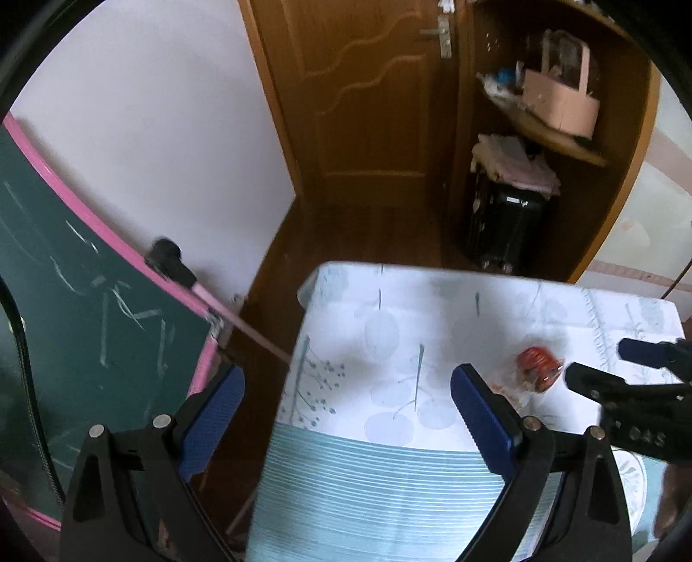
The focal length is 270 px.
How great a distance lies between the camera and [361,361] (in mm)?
251

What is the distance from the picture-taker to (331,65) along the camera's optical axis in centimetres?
80.7

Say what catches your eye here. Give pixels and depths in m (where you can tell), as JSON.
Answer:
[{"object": "black case", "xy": [502, 229], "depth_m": 0.866}, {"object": "brown door", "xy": [368, 87], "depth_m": 0.871}, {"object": "pink basket", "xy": [562, 95]}]

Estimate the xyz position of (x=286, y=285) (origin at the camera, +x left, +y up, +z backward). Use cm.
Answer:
(25.5, 3.4, -116.7)

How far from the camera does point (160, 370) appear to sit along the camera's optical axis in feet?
1.117

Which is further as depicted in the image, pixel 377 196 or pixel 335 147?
pixel 377 196

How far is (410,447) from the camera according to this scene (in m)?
0.198

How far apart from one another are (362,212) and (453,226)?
0.480 meters

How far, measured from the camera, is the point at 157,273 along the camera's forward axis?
0.354 meters

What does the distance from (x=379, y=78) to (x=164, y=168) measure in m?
0.881

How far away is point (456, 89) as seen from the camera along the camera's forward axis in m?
0.782

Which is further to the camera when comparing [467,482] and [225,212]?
[225,212]

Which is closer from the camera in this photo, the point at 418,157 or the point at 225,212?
the point at 225,212

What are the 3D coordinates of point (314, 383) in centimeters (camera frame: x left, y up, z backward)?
(2.8, -8.7, -24.5)

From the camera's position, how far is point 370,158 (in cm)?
118.3

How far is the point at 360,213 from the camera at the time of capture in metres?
1.365

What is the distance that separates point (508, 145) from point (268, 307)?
1.216 meters

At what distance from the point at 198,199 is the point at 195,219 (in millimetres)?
69
